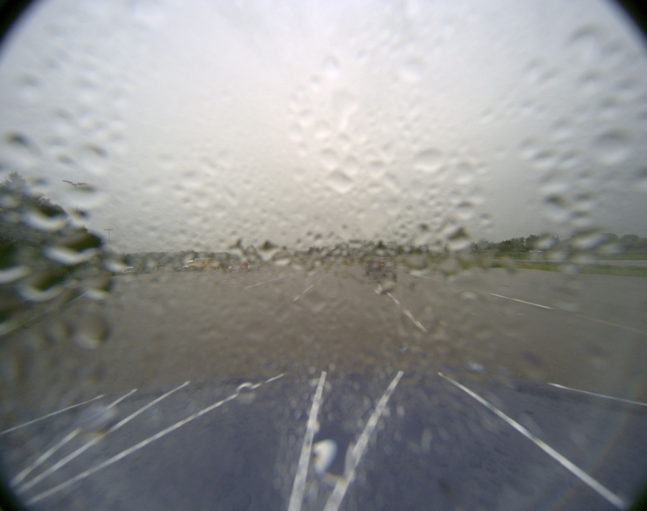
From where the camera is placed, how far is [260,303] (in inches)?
334

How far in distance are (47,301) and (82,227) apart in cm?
1264

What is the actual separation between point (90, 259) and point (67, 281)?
11.6m

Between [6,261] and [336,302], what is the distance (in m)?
13.5

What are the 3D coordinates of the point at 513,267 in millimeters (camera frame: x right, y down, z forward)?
(16185, 804, 19488)

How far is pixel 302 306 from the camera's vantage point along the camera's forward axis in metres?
7.82

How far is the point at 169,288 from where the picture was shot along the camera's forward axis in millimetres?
14009

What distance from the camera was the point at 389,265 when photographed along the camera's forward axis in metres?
17.7

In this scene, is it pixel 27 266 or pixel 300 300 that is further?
pixel 27 266

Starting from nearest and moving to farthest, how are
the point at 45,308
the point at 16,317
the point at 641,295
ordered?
the point at 16,317
the point at 641,295
the point at 45,308

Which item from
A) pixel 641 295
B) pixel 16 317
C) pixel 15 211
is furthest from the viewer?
pixel 15 211

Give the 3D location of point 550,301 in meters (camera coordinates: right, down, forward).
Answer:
(7.21, 1.39, 7.26)

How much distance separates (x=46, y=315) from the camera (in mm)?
6942

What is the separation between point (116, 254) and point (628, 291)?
206ft

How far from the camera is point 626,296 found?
7.45 m

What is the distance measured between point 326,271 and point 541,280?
1909 cm

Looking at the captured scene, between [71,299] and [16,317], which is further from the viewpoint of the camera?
[71,299]

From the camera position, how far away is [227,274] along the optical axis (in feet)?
83.2

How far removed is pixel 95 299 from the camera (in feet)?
34.5

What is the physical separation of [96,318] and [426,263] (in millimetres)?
30133

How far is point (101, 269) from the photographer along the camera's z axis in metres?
32.8

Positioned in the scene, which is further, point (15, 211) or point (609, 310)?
point (15, 211)

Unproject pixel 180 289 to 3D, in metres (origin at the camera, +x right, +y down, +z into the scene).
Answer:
(-8.56, 1.84, 13.51)
